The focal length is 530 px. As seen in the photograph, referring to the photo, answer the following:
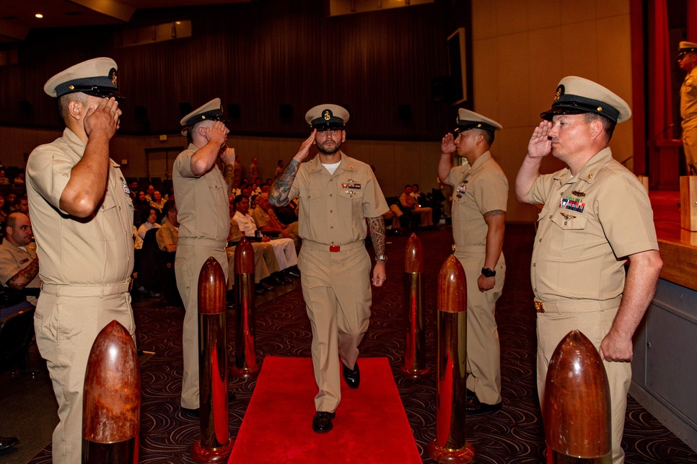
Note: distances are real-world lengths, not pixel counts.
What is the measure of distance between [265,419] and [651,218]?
7.89ft

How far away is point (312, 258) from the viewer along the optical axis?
3.38m

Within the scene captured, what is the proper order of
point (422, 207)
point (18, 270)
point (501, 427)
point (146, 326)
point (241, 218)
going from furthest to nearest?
point (422, 207), point (241, 218), point (146, 326), point (18, 270), point (501, 427)

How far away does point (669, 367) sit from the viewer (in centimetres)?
308

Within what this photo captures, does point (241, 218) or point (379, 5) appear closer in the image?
point (241, 218)

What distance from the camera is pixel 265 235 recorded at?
8.88m

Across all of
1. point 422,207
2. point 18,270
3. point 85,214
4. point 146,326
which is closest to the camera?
point 85,214

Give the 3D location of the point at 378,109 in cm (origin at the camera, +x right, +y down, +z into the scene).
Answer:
(108, -441, 1899)

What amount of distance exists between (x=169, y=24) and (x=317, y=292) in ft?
63.4

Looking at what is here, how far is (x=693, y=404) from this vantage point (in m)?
2.81

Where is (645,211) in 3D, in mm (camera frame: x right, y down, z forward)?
(1079, -73, 1922)

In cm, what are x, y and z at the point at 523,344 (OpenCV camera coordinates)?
(157, 101, 473)

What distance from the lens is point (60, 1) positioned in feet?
54.9

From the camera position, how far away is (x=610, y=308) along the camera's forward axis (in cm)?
205

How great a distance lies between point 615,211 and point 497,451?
1.58 metres

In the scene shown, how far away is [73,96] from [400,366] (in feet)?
10.2

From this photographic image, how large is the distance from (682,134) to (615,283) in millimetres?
5082

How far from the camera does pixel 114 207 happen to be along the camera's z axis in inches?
83.3

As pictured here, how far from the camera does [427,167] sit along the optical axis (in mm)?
19782

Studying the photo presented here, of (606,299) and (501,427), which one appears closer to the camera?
(606,299)

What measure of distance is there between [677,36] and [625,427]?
1119 centimetres

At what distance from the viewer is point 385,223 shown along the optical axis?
1569cm

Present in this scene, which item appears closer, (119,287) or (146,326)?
(119,287)
